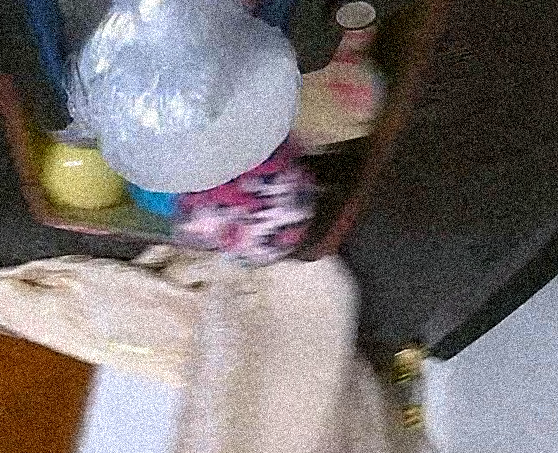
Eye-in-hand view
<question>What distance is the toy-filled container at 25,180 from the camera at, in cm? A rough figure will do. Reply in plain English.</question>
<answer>About 27 centimeters.</answer>
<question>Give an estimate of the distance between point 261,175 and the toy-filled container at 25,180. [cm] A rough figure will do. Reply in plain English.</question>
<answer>It comes to 13 centimeters.</answer>
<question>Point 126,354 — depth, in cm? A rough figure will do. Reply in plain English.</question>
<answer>43 centimeters, roughly.</answer>
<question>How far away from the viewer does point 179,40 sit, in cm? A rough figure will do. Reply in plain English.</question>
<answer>9 centimeters from the camera.</answer>
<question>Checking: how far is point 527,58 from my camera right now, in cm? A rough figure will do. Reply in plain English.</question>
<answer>About 26 centimeters.</answer>
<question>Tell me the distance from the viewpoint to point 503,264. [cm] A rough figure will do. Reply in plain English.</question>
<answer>The camera is 41 centimeters from point 503,264.</answer>
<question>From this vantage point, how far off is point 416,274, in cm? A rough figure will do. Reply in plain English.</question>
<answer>Close to 43 centimeters.</answer>
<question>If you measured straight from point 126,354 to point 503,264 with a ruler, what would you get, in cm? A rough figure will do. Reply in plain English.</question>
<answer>Estimated: 33 centimeters.</answer>
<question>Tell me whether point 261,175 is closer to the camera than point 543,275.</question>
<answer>yes</answer>
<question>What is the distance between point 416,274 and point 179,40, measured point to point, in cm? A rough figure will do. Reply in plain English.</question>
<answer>Roughly 37 centimeters.</answer>
